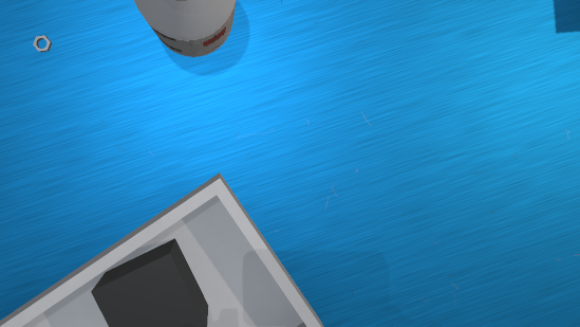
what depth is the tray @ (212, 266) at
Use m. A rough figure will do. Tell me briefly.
From the lens, the tray @ (212, 266) is about 0.46 m away.
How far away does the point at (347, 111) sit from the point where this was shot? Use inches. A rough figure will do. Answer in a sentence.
In camera coordinates, the point at (347, 111) has a depth of 18 in.
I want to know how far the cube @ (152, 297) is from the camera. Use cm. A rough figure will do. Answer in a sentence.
From the viewpoint of this photo, the cube @ (152, 297) is 40 cm away.
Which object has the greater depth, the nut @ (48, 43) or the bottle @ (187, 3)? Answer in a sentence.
Between the nut @ (48, 43) and the bottle @ (187, 3), the one lying at greater depth is the nut.
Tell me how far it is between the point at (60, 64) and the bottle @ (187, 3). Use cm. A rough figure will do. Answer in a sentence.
Measured point to point, the point at (60, 64) and the bottle @ (187, 3) are 17 cm apart.
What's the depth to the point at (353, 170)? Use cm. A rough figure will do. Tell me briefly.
The point at (353, 170) sits 47 cm from the camera.
